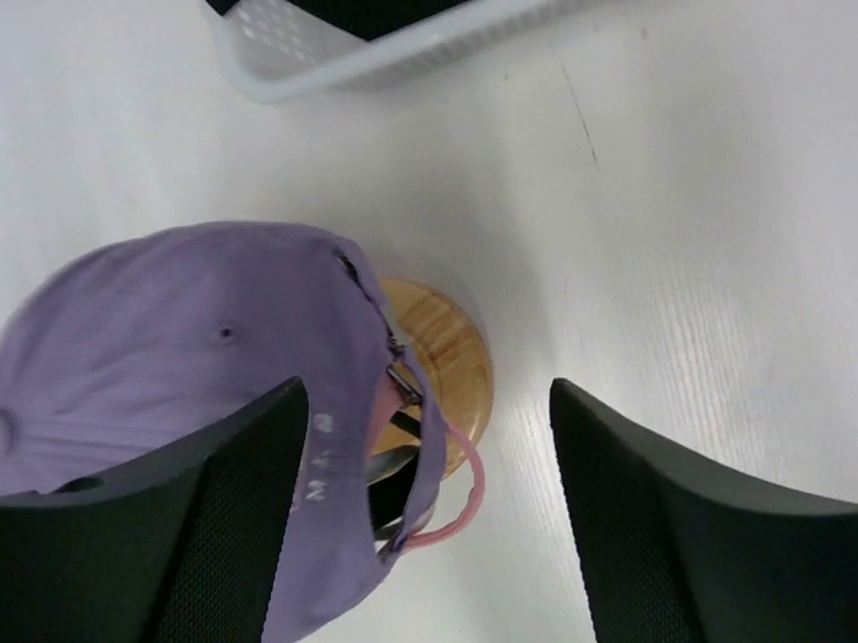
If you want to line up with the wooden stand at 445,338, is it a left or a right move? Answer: Right!
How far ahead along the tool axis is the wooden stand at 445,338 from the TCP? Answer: Roughly 5 in.
